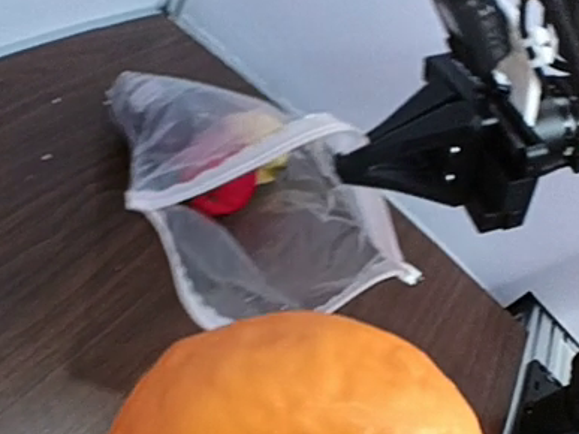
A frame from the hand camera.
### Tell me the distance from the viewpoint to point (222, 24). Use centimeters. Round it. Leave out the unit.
73

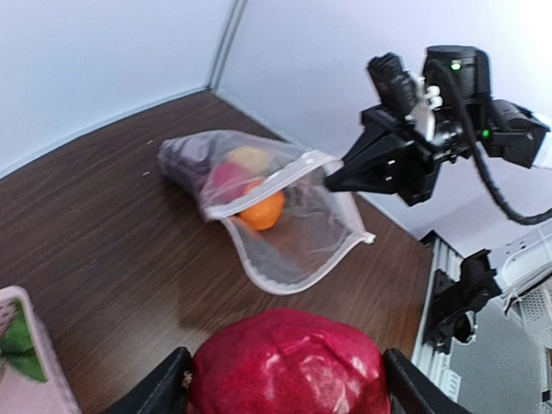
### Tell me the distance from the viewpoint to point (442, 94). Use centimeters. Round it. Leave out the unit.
26

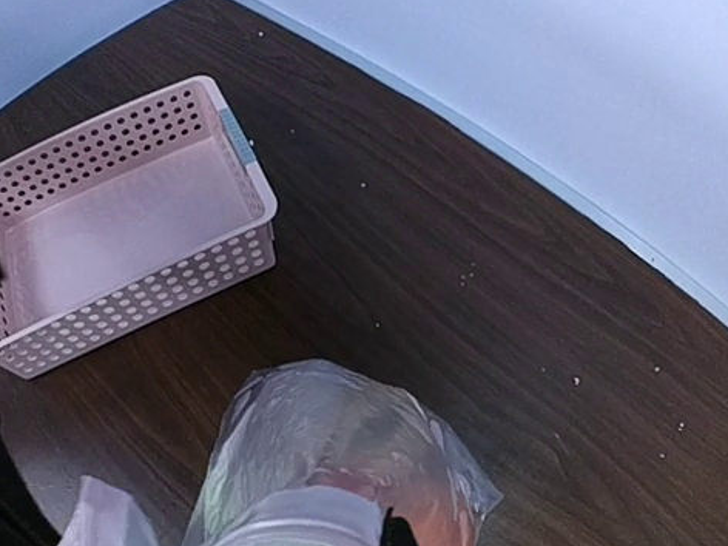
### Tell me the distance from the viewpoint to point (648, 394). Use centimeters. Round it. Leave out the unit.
42

